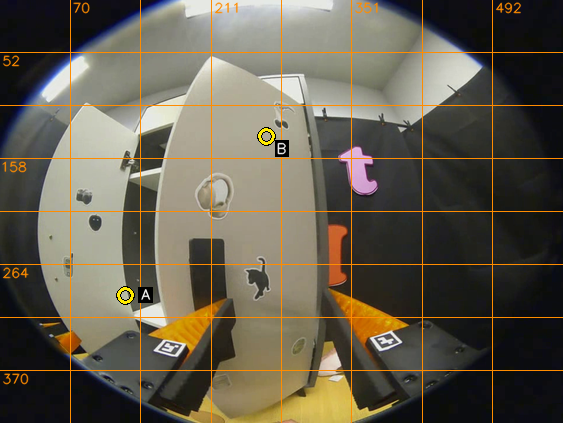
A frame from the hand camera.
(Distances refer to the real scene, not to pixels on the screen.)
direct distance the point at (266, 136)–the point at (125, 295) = 59.1cm
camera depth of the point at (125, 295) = 34.4cm
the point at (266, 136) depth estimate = 26.5cm
